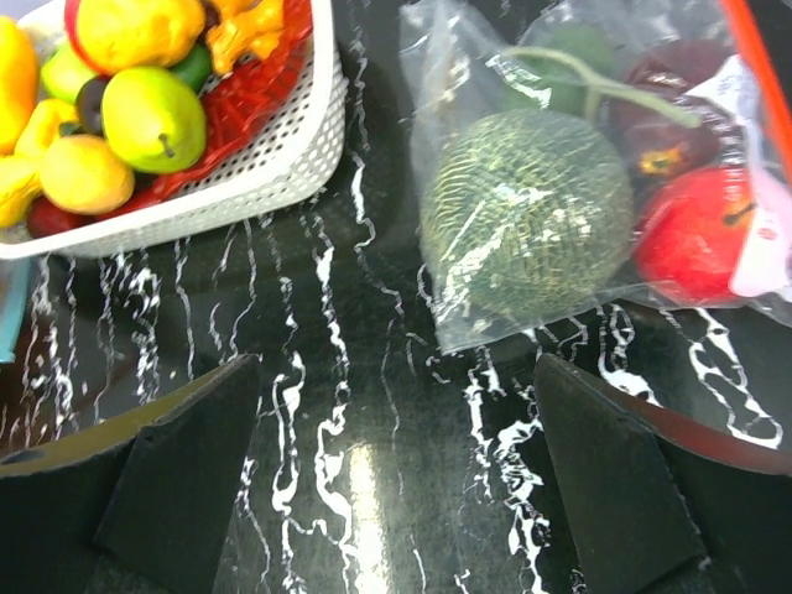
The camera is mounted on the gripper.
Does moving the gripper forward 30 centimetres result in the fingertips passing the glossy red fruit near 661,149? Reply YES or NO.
YES

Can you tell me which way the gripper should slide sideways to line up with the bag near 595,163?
right

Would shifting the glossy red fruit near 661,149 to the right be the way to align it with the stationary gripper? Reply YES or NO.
NO

